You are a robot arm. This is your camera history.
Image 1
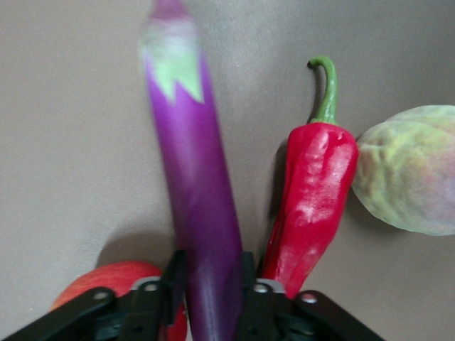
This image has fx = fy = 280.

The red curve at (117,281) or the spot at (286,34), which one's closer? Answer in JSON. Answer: {"value": "red curve at (117,281)"}
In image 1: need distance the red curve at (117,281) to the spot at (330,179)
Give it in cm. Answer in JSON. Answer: {"value_cm": 12.6}
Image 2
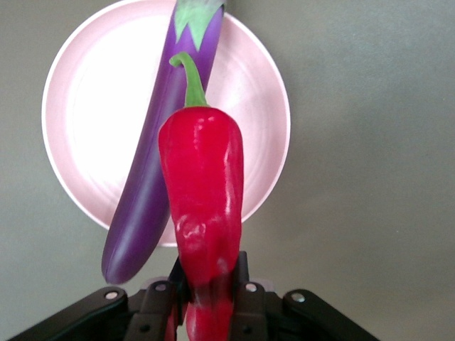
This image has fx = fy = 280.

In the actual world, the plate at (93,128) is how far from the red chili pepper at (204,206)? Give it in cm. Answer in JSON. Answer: {"value_cm": 15.9}
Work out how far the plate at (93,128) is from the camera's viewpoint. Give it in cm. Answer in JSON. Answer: {"value_cm": 23.7}
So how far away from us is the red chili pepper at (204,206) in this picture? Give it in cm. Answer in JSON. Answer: {"value_cm": 13.1}
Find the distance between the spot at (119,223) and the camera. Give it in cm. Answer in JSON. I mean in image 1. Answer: {"value_cm": 18.9}
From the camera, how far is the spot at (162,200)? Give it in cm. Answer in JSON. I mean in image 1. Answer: {"value_cm": 18.9}
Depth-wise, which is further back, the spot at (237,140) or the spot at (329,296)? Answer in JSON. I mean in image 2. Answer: {"value": "spot at (329,296)"}
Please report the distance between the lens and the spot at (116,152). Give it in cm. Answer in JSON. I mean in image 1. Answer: {"value_cm": 18.3}
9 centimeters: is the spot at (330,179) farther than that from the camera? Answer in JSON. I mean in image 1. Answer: {"value": true}
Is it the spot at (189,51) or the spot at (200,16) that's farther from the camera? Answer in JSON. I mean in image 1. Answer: {"value": "spot at (200,16)"}
